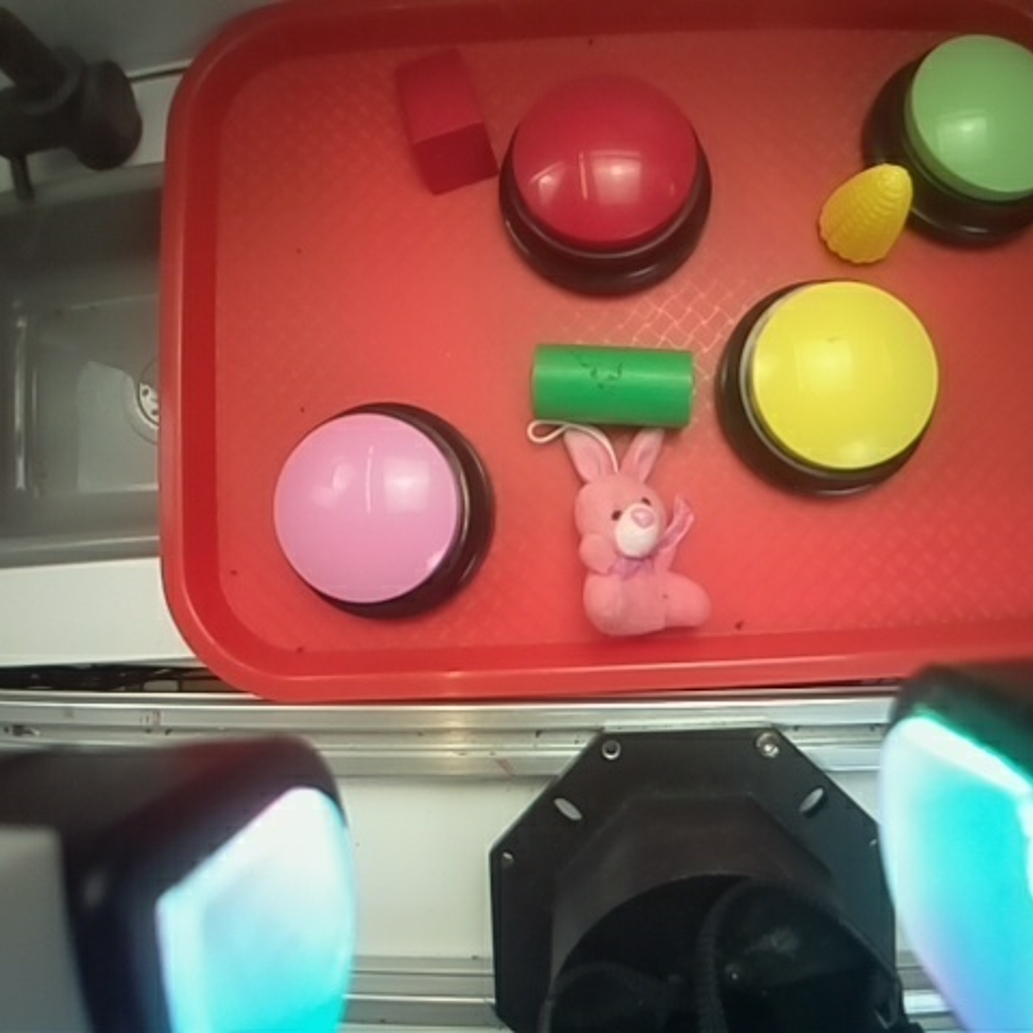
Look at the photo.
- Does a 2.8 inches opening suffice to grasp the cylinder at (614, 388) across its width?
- Yep
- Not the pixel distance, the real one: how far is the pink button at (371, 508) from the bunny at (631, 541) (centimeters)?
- approx 9.7 centimeters
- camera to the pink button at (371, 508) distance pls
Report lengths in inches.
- The camera is 10.3 inches from the pink button at (371, 508).
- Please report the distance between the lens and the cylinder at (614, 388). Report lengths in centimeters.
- That's 27.1 centimeters.
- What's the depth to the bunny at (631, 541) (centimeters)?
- Around 26.6 centimeters.
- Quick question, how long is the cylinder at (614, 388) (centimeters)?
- Estimated 6.2 centimeters.
